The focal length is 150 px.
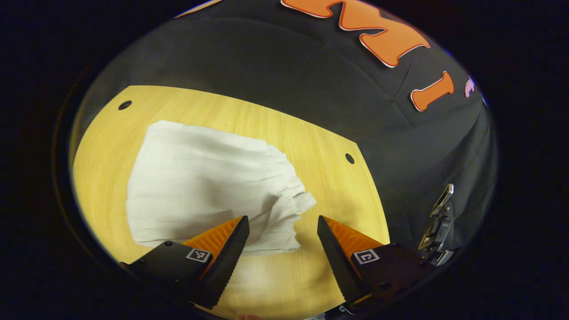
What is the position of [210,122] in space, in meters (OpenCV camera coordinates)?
(-0.178, -0.111, 0.298)

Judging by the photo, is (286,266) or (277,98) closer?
(286,266)

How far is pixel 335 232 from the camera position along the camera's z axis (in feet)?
0.375

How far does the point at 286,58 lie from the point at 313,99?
0.166 metres

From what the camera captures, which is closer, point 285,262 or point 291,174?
point 285,262

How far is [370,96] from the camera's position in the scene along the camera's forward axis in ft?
1.116

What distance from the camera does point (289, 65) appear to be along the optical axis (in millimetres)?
279

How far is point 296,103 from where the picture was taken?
0.401m

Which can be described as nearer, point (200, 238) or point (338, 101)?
point (200, 238)

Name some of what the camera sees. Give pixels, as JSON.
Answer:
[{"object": "wooden table", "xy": [320, 151]}]

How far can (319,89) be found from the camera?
13.56 inches

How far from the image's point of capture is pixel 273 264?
0.618ft

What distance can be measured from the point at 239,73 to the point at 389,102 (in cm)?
47.8

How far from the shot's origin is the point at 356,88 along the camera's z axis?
12.84 inches

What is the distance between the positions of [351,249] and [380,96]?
47.9 cm

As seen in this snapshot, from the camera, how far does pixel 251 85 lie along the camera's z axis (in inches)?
13.18

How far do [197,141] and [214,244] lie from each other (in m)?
0.209

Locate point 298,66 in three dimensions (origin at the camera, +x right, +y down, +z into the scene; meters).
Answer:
(0.036, -0.280, 0.281)
